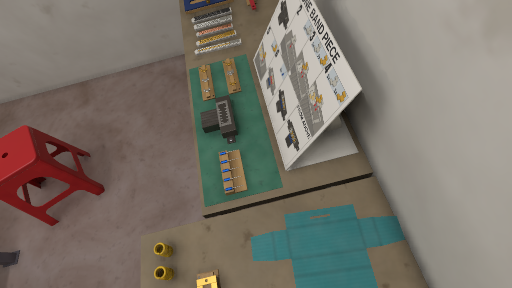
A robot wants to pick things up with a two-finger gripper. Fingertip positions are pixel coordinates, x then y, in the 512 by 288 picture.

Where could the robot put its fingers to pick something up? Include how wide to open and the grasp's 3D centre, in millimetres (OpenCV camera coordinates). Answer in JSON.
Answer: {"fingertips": [[162, 285], [169, 262]], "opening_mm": 47, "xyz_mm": [-200, 289, 607]}

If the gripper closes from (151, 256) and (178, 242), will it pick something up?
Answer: Yes

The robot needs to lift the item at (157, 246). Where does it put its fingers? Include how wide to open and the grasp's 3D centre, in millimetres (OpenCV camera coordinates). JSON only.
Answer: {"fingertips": [[161, 261], [169, 240]], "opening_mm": 47, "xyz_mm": [-210, 247, 632]}

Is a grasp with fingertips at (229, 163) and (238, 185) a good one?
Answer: No

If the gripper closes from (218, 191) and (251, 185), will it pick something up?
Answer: No

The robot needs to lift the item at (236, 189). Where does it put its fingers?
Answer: [[221, 177], [246, 170]]

